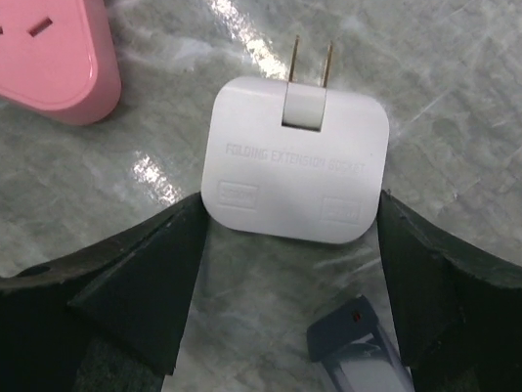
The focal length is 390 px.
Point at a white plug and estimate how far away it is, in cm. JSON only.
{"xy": [294, 160], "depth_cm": 13.4}
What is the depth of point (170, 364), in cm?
11.1
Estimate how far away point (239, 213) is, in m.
0.135
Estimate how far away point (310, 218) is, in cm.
13.6
